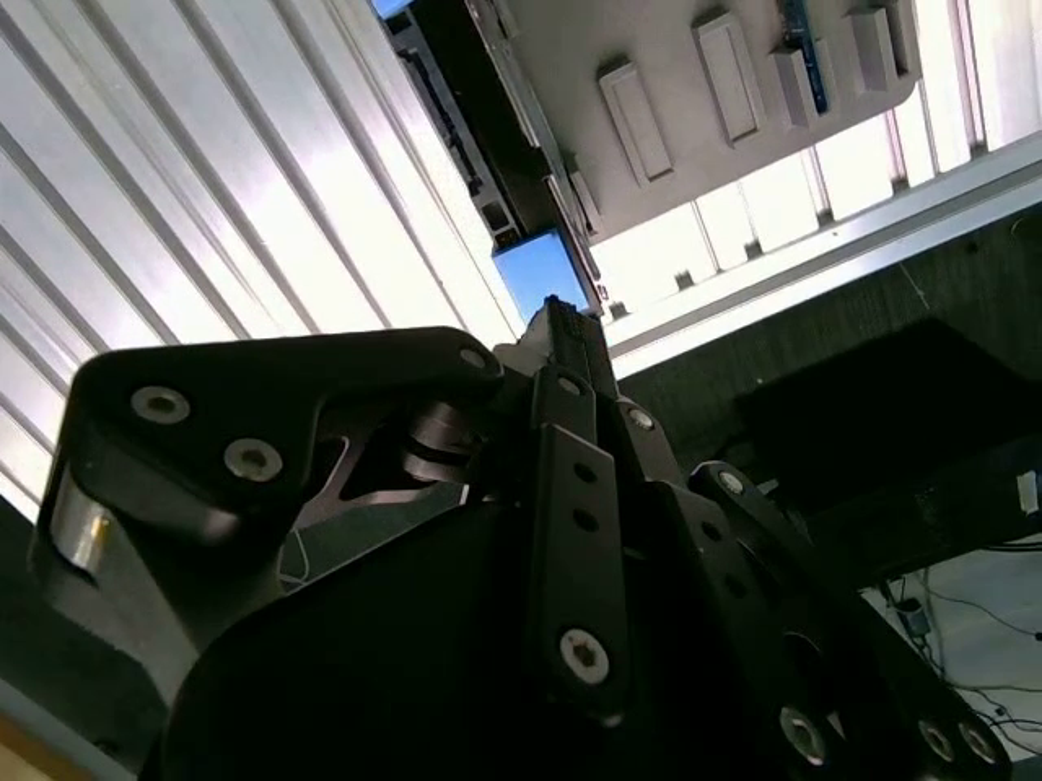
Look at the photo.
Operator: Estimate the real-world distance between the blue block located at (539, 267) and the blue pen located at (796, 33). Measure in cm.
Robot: about 18.6 cm
